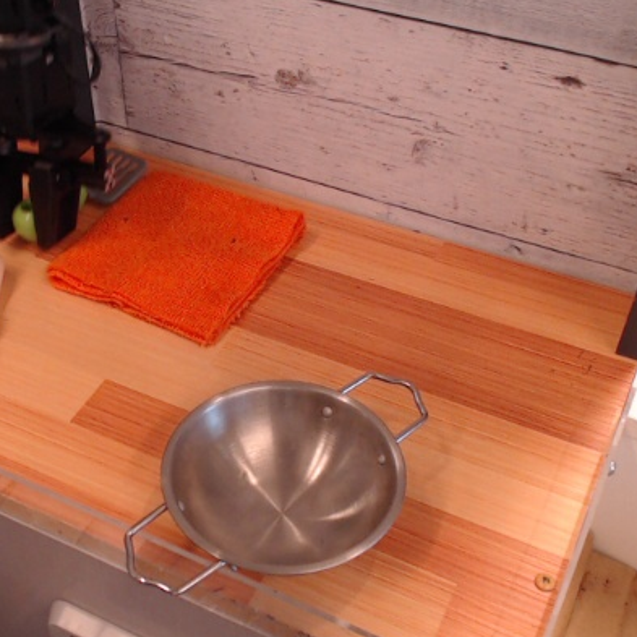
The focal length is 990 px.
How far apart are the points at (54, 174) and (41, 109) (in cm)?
3.3
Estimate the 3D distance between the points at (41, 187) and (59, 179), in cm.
1.1
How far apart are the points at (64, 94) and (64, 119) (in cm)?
1.5
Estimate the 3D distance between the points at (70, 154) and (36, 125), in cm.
2.2
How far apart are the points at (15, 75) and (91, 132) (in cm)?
4.5
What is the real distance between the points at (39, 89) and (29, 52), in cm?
2.1
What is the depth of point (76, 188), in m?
0.524
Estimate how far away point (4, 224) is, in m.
0.539
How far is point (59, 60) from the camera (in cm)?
49.9
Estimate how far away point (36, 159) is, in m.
0.507
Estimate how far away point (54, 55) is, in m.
0.493
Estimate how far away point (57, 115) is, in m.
0.508
